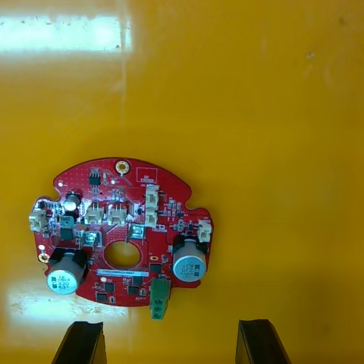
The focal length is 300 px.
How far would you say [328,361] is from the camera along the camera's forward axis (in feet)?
0.612

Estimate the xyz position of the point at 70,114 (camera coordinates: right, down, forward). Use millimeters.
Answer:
(-54, -32, 143)

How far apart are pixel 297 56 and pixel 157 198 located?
0.304 feet

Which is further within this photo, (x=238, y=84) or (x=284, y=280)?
(x=284, y=280)

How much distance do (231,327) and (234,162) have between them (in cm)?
10.1

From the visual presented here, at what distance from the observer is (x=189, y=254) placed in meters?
0.141

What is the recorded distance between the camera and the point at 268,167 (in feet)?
0.503

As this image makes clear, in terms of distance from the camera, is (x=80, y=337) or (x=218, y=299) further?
(x=218, y=299)

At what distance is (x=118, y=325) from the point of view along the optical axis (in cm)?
17.6

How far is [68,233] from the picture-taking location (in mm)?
149

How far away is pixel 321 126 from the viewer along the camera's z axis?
0.149m

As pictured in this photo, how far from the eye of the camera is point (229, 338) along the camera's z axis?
18.0 centimetres

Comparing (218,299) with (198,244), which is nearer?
(198,244)

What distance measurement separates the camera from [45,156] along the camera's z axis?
14.8 cm

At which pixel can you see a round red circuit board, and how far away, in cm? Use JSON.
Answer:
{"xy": [122, 232], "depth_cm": 15.1}

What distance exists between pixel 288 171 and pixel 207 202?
44mm

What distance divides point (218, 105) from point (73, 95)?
69 mm

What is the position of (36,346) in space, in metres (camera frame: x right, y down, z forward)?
(-0.090, 0.103, 0.178)
